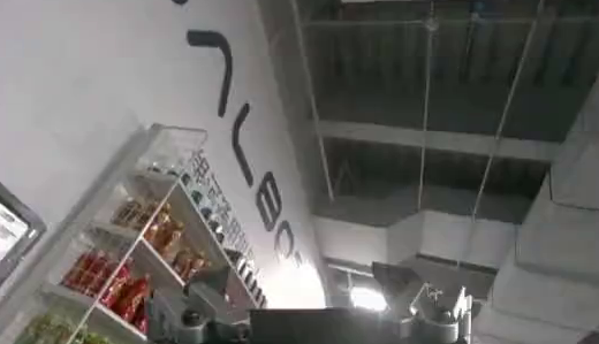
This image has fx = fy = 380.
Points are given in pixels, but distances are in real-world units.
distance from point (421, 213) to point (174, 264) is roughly 371 cm
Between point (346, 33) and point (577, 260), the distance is 327 cm.
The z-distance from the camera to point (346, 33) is 411 cm.
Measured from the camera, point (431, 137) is 388 cm away.
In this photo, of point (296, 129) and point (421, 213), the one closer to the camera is point (296, 129).
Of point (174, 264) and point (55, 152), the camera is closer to point (55, 152).
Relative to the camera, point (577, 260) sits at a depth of 382 cm.
